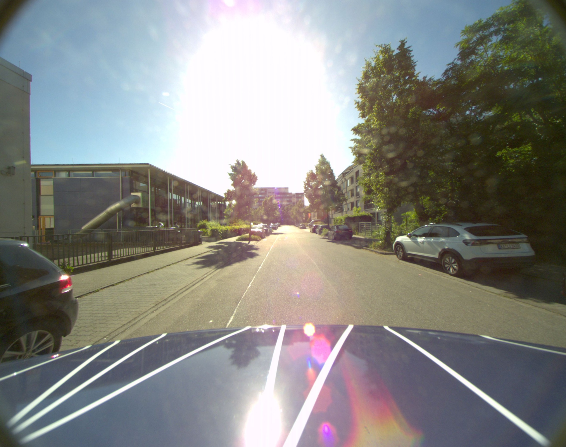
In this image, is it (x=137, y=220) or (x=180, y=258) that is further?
(x=137, y=220)

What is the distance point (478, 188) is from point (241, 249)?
12447 mm

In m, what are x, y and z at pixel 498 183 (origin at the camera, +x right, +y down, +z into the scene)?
(8.51, -1.70, 7.91)

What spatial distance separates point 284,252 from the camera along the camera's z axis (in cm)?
1165

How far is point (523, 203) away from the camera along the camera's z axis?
25.4 ft

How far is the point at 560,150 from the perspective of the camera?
6426 mm

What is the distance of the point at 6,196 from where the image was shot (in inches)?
320

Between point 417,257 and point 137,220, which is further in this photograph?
point 137,220

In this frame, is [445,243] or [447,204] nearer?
[445,243]

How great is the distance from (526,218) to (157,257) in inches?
615

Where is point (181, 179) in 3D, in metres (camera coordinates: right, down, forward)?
(-11.97, -5.34, 23.09)

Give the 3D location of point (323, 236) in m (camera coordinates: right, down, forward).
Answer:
(4.91, 1.37, 25.01)

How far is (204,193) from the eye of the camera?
3376cm

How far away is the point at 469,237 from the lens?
5.34 metres

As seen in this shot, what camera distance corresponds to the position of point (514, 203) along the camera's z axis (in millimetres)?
7483

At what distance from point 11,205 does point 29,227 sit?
1.10 m

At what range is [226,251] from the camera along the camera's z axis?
12.2 m

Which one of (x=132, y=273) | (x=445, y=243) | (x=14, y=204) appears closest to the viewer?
(x=445, y=243)

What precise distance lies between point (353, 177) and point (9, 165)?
4612cm

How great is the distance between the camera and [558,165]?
596 centimetres

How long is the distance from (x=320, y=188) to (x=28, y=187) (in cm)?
2410

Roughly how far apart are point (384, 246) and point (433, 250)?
4747 mm

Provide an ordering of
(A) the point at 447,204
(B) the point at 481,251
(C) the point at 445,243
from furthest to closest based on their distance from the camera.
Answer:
(A) the point at 447,204
(C) the point at 445,243
(B) the point at 481,251
